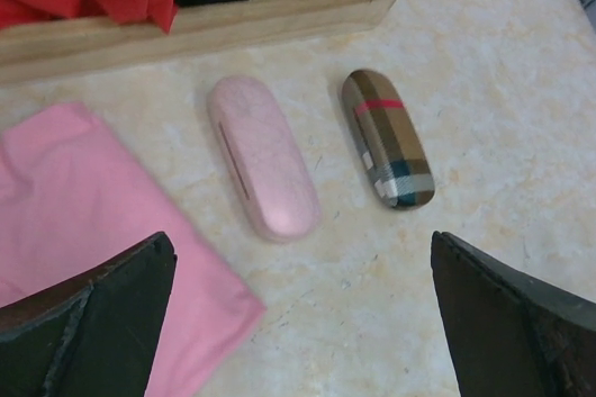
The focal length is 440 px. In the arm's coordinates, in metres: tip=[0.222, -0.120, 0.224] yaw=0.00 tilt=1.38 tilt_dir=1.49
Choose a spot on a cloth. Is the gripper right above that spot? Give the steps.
Cloth: at (53, 200)
Where the gripper would land: (207, 335)
Error right in the picture: about -0.117 m
Error up in the picture: about 0.081 m
Picture right, in the arm's axes = (cos(yaw), sin(yaw)) = (cos(0.00), sin(0.00)) = (1.000, 0.000)
Picture up, in the arm's axes = (-sin(yaw), cos(yaw)) = (0.000, 1.000)
Move = error right * picture right + error up * picture up = -0.117 * (1.000, 0.000) + 0.081 * (0.000, 1.000) = (-0.117, 0.081) m
New position = tip + move = (0.222, -0.120) + (-0.117, 0.081) = (0.105, -0.039) m
Distance to move = sqrt((-0.117)^2 + 0.081^2) = 0.142 m
Lined up (within 0.02 m)? 0.142 >= 0.02, so no
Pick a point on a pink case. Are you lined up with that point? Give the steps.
Pink case: at (270, 176)
Where the gripper would land: (207, 335)
Error right in the picture: about 0.037 m
Error up in the picture: about 0.127 m
Picture right, in the arm's axes = (cos(yaw), sin(yaw)) = (cos(0.00), sin(0.00)) = (1.000, 0.000)
Picture up, in the arm's axes = (-sin(yaw), cos(yaw)) = (0.000, 1.000)
Move = error right * picture right + error up * picture up = 0.037 * (1.000, 0.000) + 0.127 * (0.000, 1.000) = (0.037, 0.127) m
New position = tip + move = (0.222, -0.120) + (0.037, 0.127) = (0.259, 0.007) m
Distance to move = sqrt(0.037^2 + 0.127^2) = 0.132 m
Lined up (within 0.02 m)? 0.132 >= 0.02, so no
